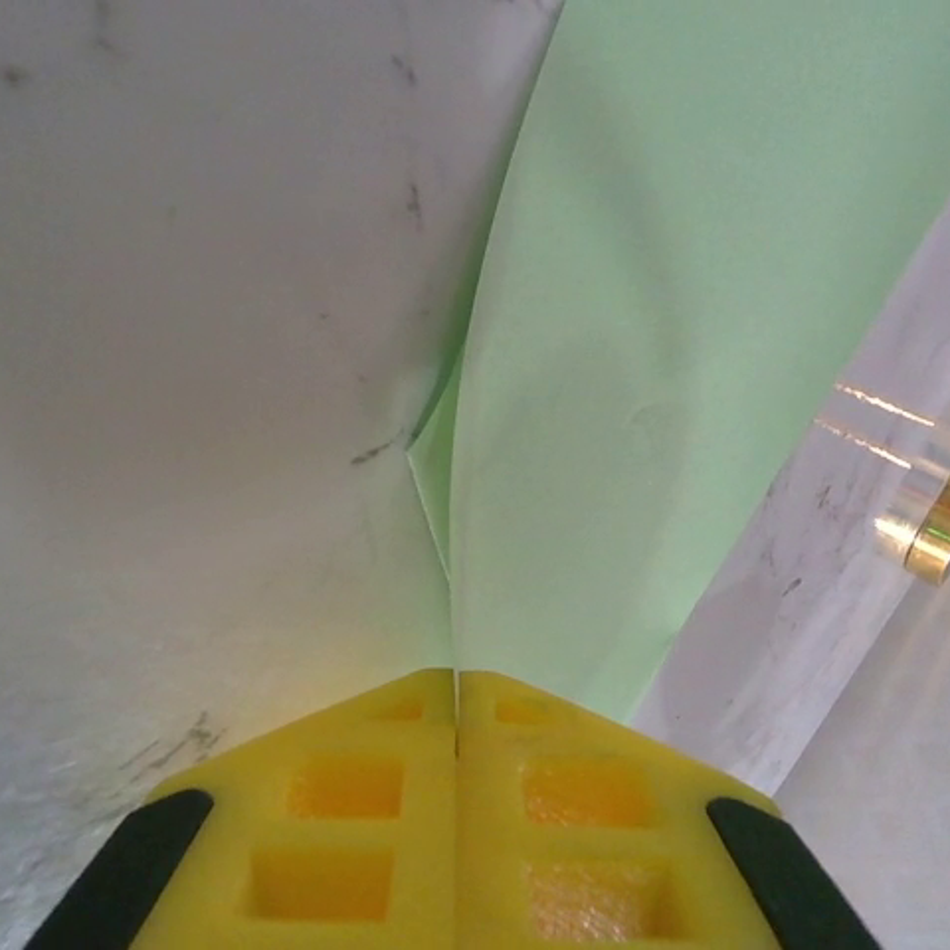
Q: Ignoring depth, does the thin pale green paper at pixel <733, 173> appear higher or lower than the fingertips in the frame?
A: Higher
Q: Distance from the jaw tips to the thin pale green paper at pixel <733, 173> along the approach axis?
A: About 3.6 centimeters
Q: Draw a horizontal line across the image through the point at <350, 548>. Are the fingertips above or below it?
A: Below
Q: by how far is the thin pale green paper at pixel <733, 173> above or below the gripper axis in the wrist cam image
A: Up 5.8 centimeters
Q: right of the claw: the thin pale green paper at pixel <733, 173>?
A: Yes
